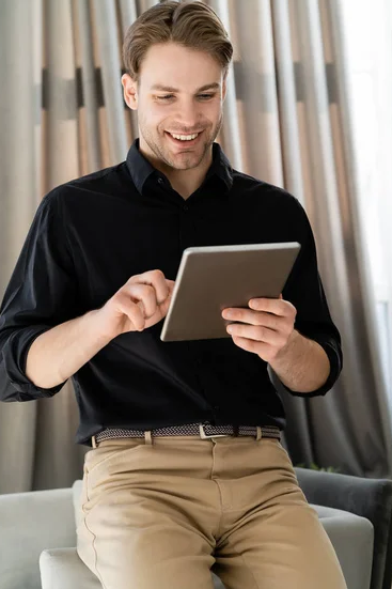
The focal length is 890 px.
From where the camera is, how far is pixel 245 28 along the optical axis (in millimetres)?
3126

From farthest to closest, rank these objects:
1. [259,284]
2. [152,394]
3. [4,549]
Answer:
1. [4,549]
2. [152,394]
3. [259,284]

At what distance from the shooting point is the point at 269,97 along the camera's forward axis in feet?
10.1

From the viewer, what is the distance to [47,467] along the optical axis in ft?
9.29

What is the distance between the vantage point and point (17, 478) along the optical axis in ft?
9.01

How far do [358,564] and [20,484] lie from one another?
123 centimetres

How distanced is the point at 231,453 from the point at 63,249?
48cm

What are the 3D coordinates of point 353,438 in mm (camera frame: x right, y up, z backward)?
(554, -508, -3132)

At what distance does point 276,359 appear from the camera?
57.7 inches

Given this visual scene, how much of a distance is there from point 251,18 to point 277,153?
1.59ft

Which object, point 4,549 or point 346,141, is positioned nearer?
point 4,549

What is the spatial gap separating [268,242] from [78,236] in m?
0.38

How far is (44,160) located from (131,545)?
1798mm

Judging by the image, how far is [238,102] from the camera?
315cm

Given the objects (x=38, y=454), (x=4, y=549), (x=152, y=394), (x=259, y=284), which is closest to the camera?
(x=259, y=284)

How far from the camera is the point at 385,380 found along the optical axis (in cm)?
313

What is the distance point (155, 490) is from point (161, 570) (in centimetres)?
18

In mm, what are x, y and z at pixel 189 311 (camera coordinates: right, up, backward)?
(-9, -25, -1308)

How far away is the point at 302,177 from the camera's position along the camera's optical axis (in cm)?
317

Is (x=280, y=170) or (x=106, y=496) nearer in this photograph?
(x=106, y=496)

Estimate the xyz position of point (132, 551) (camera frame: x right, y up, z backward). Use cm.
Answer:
(-9, -38, -132)

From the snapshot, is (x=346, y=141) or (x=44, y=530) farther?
(x=346, y=141)

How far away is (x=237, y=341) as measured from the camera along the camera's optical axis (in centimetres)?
136
